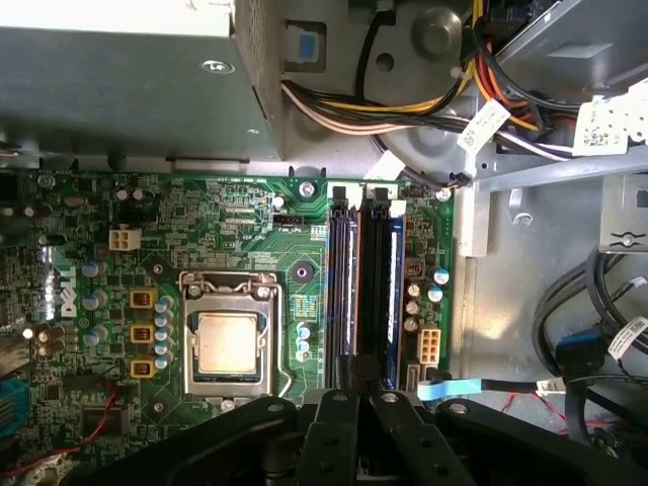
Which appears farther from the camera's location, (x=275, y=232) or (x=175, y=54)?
(x=275, y=232)

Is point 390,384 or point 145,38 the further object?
point 390,384

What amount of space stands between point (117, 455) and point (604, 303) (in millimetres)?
274

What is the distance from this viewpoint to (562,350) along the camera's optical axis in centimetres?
23.2

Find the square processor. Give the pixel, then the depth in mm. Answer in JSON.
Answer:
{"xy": [231, 343], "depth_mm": 208}

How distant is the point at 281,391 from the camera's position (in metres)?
0.21

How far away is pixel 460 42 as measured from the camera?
219 mm

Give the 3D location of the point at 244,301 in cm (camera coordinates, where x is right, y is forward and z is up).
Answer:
(-4.1, 20.7, -2.8)

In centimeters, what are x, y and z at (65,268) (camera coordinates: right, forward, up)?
(-13.5, 20.6, -1.1)

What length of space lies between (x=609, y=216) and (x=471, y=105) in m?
0.09

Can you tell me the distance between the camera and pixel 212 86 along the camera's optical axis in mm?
90

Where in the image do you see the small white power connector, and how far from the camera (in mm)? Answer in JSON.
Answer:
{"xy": [427, 347], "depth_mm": 209}

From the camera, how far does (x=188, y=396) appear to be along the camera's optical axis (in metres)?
0.21

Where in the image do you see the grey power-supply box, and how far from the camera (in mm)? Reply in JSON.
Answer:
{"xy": [112, 81], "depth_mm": 89}

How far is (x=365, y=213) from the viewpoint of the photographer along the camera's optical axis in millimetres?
201

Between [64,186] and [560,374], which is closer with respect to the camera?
[64,186]

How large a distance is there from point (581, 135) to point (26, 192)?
24.3 cm

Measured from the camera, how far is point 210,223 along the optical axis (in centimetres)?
20.8

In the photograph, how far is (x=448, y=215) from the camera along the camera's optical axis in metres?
0.21

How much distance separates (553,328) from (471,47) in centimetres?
16.8
